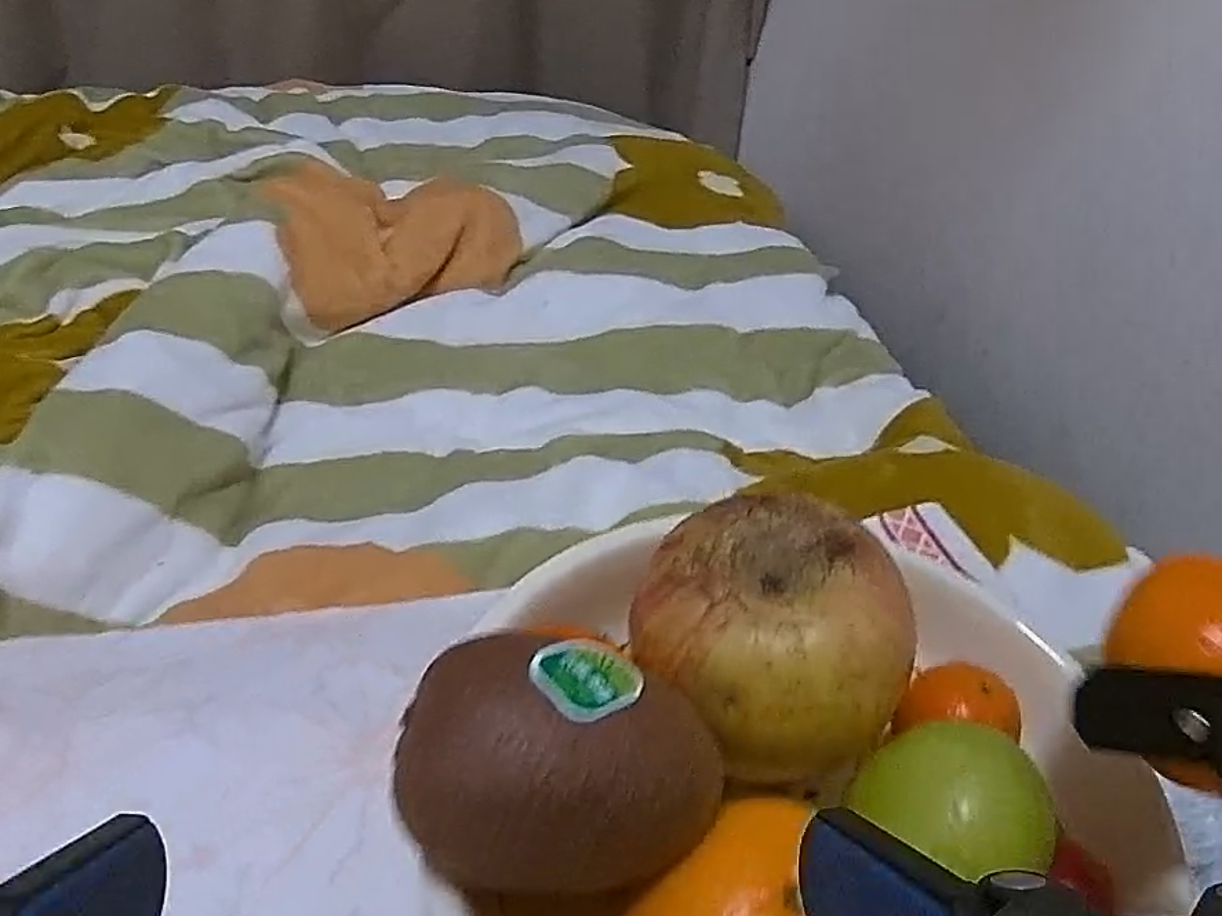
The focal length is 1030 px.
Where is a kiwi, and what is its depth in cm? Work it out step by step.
Location: (517, 796)
Edge pixels: (402, 726), (702, 834)
Apparent span = sqrt((702 - 402)^2 + (834 - 726)^2) = 319 px
True span ≈ 6.2 cm
Distance = focal length * true span / apparent span = 1030 * 6.2 / 319 = 20.0 cm
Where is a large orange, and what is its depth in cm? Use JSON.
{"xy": [1199, 615], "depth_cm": 18.5}
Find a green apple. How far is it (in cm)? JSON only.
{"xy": [953, 789], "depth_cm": 21.1}
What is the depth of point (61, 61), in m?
1.112
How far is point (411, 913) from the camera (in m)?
0.231
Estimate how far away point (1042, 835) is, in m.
0.208
